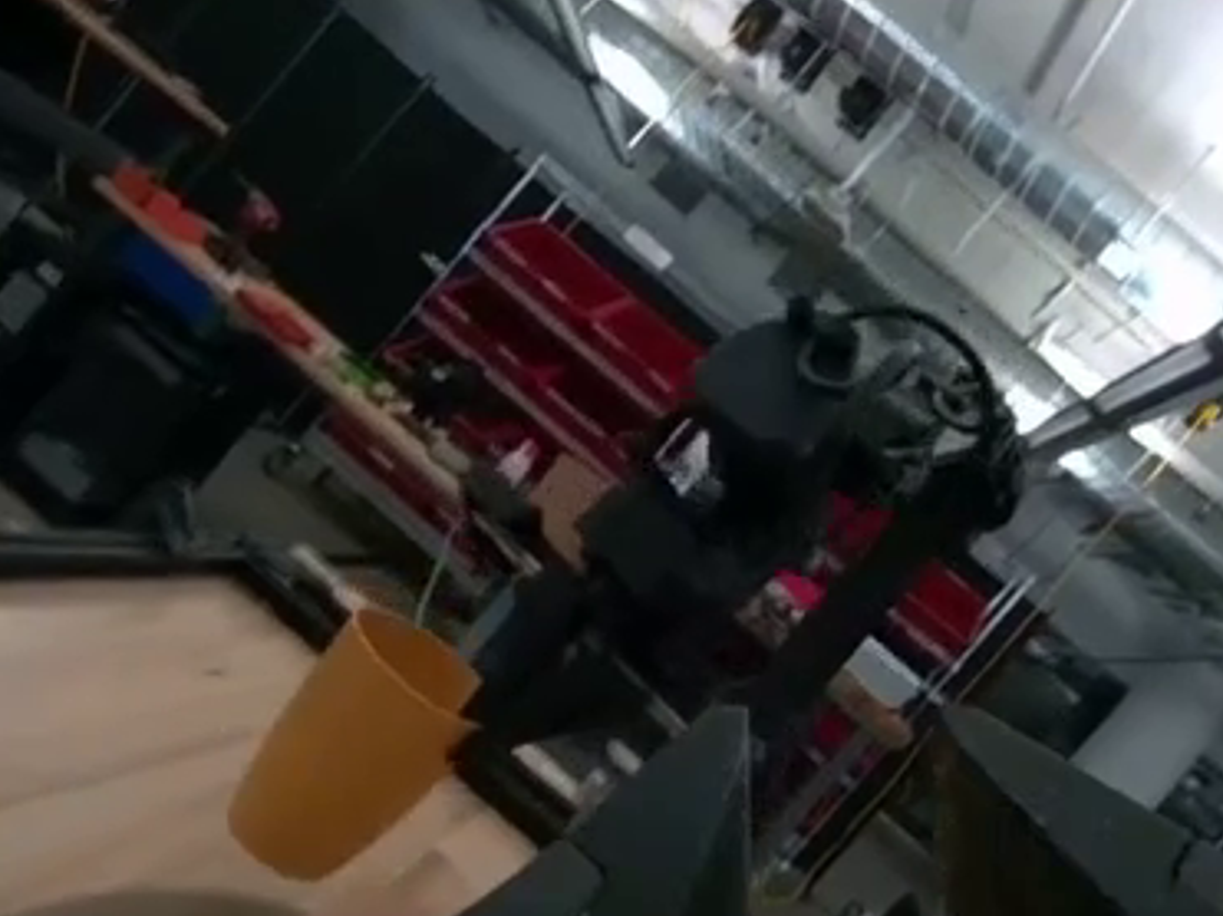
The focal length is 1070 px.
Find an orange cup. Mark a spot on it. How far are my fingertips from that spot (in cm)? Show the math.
Where the fingertips would meet: at (855, 760), depth ≈ 11.0 cm
Orange cup: at (347, 762), depth ≈ 43.2 cm
Ahead = object depth - fingertip depth = 43.2 - 11.0 = 32.2 cm
Right of the fingertips ≈ -17.6 cm
Down from the fingertips ≈ 5.8 cm
Distance = sqrt(ahead^2 + right^2 + down^2) = sqrt(32.2^2 + (-17.6)^2 + 5.8^2) = 37.2 cm
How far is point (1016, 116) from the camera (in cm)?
394.2
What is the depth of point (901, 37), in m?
3.979
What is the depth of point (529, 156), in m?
5.191
